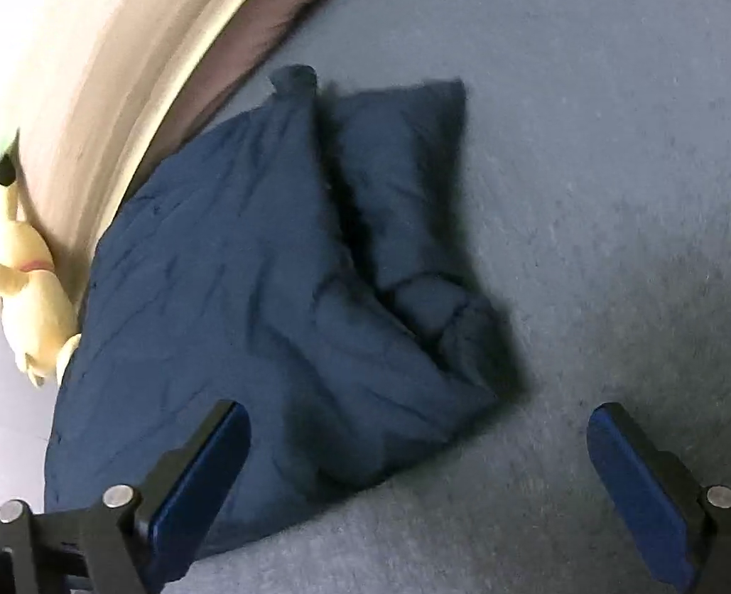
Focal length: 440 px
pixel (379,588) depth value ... 13 cm
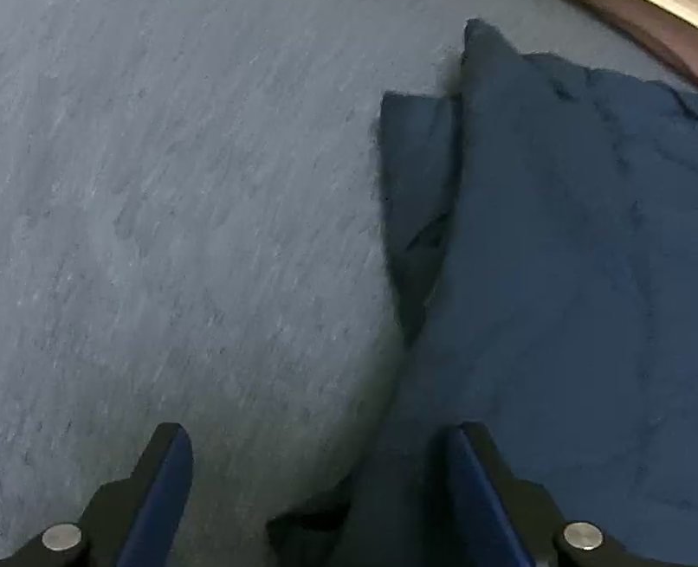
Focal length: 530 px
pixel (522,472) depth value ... 12 cm
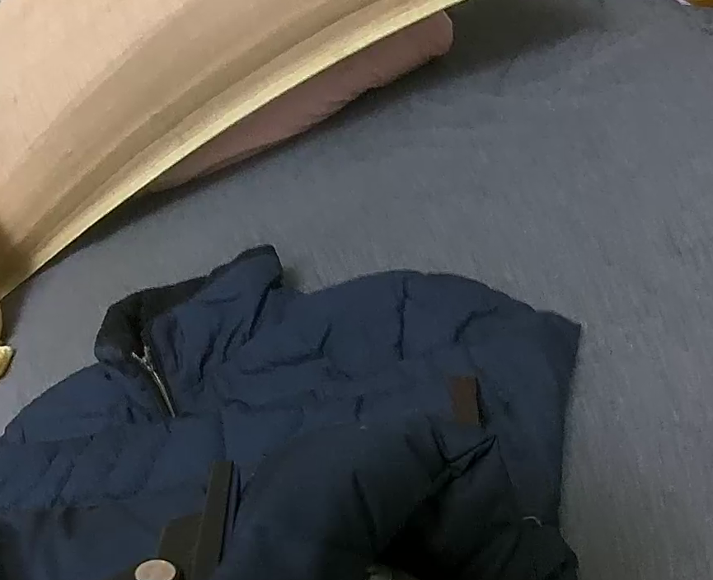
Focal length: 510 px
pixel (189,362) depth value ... 33 cm
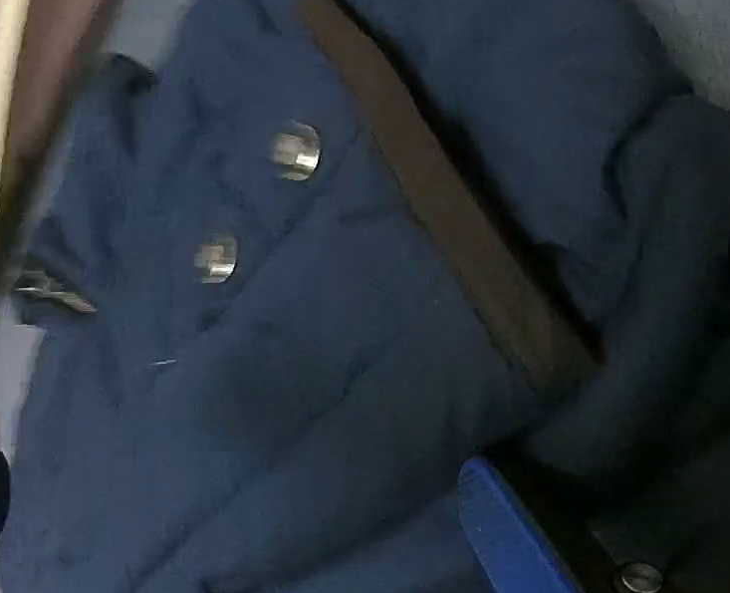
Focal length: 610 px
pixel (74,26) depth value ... 47 cm
